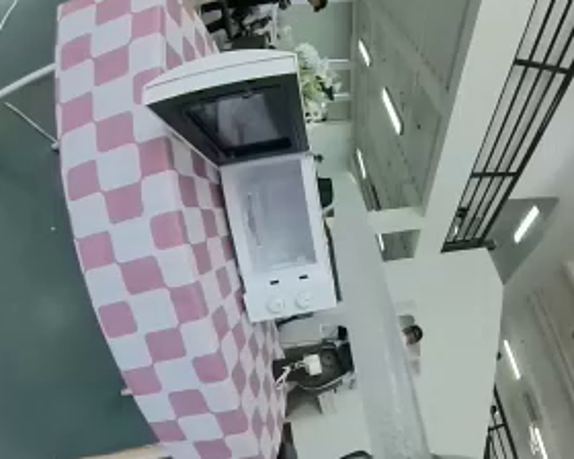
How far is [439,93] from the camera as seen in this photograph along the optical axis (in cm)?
279.5

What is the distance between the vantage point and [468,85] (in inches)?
89.95

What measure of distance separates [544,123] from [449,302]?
7.508 feet

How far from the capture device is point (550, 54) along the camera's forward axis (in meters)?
2.01

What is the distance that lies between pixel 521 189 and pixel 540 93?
49.03 inches

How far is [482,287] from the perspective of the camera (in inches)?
129.09

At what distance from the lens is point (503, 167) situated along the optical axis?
9.678 ft

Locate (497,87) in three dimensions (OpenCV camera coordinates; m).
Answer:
(1.626, -1.325, 2.223)

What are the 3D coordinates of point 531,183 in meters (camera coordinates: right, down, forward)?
(2.764, -0.720, 2.965)

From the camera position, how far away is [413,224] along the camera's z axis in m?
3.56

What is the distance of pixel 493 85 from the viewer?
2221mm

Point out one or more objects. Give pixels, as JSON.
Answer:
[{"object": "turntable plate", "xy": [396, 406]}]

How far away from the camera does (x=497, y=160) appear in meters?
2.92
